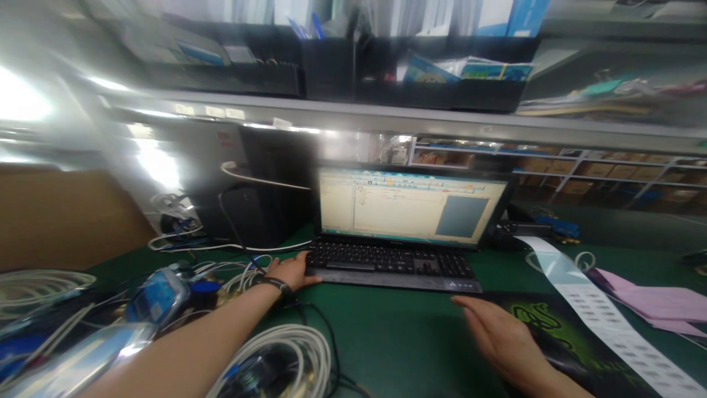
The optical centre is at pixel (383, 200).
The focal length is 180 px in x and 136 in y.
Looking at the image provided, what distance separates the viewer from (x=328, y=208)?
0.439m

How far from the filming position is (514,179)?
38.4 cm

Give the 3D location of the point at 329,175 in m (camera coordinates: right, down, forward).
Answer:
(-0.121, -0.076, 0.394)

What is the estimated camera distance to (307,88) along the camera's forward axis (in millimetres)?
282

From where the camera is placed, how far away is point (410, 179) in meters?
0.386

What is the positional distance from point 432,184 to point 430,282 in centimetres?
29.6

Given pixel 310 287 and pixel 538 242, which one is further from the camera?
pixel 538 242

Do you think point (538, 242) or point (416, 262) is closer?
point (416, 262)

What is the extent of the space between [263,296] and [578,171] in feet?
22.098

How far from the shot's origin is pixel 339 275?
40.8 cm

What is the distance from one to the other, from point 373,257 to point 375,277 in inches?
2.38

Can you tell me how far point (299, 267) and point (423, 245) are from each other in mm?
321

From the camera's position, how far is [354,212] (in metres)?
0.439

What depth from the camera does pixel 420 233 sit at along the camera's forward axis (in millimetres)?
453

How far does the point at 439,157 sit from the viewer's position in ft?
13.713

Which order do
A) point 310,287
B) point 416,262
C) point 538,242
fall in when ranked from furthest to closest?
point 538,242, point 416,262, point 310,287

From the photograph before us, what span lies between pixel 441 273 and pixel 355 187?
0.340 metres

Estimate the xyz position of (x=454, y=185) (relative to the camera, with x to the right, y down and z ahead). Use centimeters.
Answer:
(15.6, -4.3, 38.3)

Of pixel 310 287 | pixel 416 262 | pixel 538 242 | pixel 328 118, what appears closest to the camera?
pixel 328 118

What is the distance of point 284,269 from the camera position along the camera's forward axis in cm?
34.6

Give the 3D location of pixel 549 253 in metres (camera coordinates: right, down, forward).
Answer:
(0.462, 0.194, 0.484)

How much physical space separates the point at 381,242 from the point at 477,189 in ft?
1.035
